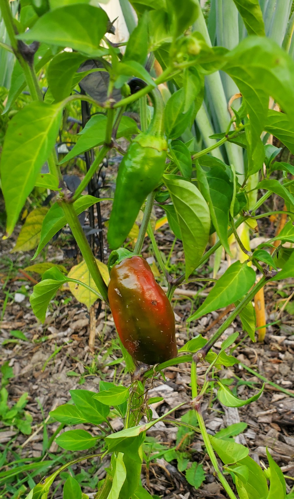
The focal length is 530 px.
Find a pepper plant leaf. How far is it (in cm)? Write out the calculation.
Location: (190, 218)
Opposite edges: (181, 177), (196, 266)
Apparent size = √((196 − 181)² + (266 − 177)²) = 90 px
Physical size ≈ 5.9 cm
Depth = focal length × physical size / apparent size = 530 × 5.9 / 90 = 34.7 cm
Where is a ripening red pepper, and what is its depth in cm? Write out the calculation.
Location: (141, 312)
Opposite edges: (116, 252), (159, 361)
Apparent size = √((159 − 116)² + (361 − 252)²) = 117 px
Physical size ≈ 9.1 cm
Depth = focal length × physical size / apparent size = 530 × 9.1 / 117 = 41.2 cm
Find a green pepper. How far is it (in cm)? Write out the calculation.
Location: (138, 175)
Opposite edges: (112, 249), (159, 93)
Apparent size = √((159 − 112)² + (249 − 93)²) = 163 px
Physical size ≈ 10.4 cm
Depth = focal length × physical size / apparent size = 530 × 10.4 / 163 = 33.8 cm
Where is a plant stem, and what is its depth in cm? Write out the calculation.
Location: (84, 248)
Opposite edges: (63, 200), (107, 303)
Apparent size = √((107 − 63)² + (303 − 200)²) = 112 px
Physical size ≈ 8.2 cm
Depth = focal length × physical size / apparent size = 530 × 8.2 / 112 = 38.8 cm
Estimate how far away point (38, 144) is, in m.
0.286
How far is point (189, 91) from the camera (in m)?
0.330
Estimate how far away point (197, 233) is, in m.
0.343
